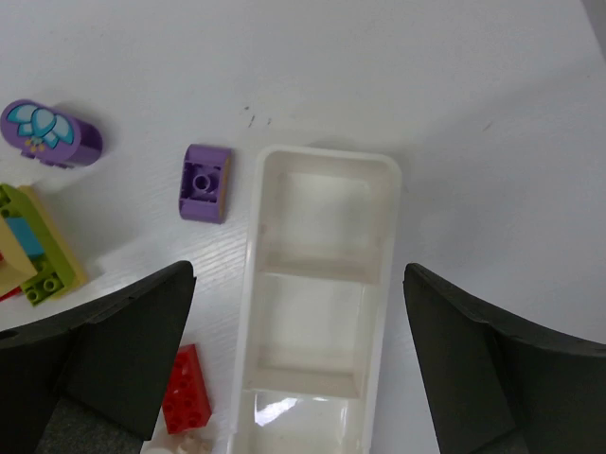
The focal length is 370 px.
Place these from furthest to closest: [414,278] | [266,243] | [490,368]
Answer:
[266,243], [414,278], [490,368]

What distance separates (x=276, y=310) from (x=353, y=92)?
19.3 cm

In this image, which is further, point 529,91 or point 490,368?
point 529,91

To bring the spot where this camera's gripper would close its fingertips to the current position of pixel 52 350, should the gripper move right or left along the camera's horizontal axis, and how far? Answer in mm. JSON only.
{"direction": "left", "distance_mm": 44}

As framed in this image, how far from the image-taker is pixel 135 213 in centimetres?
31.1

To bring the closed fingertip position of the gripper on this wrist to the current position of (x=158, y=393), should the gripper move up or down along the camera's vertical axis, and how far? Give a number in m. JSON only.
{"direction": "down", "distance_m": 0.035}

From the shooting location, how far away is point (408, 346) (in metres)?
0.312

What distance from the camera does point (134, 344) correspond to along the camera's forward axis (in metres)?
0.102

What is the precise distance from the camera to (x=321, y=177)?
1.007 feet

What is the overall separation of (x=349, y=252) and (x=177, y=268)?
0.627 feet

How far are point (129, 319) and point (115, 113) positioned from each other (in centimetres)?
26.8

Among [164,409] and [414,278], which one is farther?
[164,409]

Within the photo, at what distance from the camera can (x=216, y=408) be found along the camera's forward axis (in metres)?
0.314

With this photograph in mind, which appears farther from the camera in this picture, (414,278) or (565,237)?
(565,237)

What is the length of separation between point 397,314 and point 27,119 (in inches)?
12.91

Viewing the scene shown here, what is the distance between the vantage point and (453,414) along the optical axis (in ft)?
0.320

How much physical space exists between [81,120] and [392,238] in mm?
272

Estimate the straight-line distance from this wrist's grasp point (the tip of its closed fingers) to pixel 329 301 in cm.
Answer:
16.7

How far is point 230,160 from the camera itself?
310 mm

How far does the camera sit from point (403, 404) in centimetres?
31.3

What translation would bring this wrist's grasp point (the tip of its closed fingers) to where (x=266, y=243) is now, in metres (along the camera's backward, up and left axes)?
(-0.143, 0.004, 0.029)

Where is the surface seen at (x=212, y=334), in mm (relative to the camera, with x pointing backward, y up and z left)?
(-313, -93, 83)

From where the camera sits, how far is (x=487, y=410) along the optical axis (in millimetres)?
78

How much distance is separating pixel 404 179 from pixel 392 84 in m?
0.080

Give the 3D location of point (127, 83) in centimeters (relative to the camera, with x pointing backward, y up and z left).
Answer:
(-30.9, 11.8, 15.4)

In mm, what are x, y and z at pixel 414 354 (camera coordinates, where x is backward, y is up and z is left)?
(-313, -110, -87)

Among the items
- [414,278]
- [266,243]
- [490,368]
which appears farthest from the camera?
[266,243]
